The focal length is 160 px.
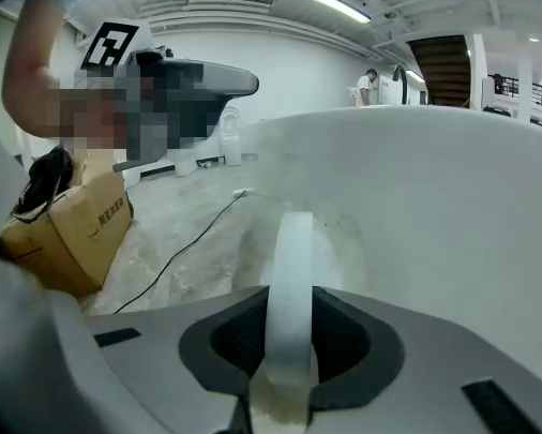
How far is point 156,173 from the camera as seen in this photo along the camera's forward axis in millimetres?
2819

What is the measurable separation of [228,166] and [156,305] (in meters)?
2.489

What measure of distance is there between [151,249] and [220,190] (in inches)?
36.88

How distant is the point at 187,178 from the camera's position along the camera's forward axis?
87.92 inches

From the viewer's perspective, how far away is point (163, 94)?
132 millimetres

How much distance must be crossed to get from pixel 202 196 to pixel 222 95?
1.506 metres

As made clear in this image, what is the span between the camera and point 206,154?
3.034m

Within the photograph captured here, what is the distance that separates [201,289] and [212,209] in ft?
2.467

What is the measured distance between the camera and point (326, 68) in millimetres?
2839

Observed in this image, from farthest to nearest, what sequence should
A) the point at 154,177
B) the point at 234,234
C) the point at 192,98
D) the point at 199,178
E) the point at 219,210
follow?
the point at 154,177
the point at 199,178
the point at 219,210
the point at 234,234
the point at 192,98

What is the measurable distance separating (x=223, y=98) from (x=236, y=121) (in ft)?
10.207

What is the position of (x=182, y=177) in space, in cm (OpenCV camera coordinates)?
(-136.9, -58.9, 234.9)

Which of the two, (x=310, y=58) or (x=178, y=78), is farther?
(x=310, y=58)

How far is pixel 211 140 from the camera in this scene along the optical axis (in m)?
2.938

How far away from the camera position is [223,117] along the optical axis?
266.1cm

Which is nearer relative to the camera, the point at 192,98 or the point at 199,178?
the point at 192,98

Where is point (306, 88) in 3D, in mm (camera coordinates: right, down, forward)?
(737, -2927, 3004)

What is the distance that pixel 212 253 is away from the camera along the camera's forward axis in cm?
83.0

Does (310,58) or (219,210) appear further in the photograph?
(310,58)

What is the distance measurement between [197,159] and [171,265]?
9.172ft

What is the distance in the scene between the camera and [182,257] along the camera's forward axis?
81.0 cm

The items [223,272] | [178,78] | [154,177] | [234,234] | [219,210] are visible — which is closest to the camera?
[178,78]

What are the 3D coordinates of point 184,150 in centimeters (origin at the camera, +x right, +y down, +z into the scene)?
(-132.9, -98.0, 225.2)
